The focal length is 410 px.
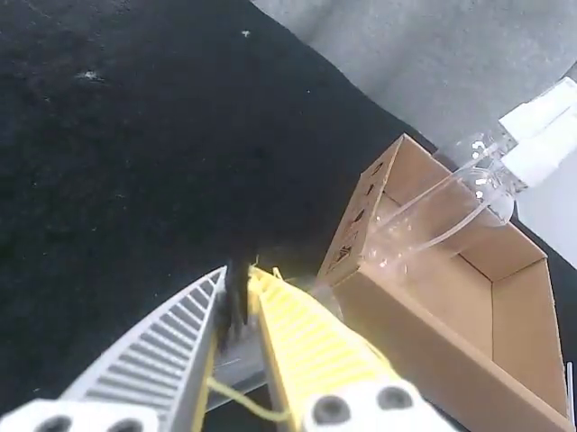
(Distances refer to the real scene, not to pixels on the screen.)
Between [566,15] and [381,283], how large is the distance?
17.27 inches

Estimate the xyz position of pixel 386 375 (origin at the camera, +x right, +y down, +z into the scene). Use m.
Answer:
(0.022, 0.033, 0.083)

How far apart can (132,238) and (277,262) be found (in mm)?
85

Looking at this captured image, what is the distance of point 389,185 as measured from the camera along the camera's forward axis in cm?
33.9

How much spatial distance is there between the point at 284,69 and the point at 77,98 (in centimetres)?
19.0

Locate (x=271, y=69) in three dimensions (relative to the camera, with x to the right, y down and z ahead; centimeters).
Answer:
(-0.5, -12.4, 35.8)

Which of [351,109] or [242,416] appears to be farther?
[351,109]

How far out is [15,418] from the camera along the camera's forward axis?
6.9cm

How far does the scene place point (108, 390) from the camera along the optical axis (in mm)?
83

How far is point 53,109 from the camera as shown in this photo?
0.225 m

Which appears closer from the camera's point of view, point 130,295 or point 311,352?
point 311,352

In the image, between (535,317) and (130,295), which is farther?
(535,317)

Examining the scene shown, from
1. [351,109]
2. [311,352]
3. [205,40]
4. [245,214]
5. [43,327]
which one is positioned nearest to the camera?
[311,352]

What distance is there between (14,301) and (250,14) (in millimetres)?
324

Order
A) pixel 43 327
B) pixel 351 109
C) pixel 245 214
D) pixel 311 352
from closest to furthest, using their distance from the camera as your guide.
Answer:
pixel 311 352 < pixel 43 327 < pixel 245 214 < pixel 351 109

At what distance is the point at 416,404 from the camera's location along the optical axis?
0.238ft

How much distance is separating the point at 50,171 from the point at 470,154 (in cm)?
24.8

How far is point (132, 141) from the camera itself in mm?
240

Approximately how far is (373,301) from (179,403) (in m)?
0.149

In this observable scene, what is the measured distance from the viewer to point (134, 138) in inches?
9.54

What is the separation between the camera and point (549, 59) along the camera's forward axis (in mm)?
476

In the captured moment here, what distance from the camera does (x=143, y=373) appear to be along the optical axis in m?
0.090

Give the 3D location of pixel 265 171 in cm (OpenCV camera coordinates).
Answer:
(-0.8, -2.8, 28.5)
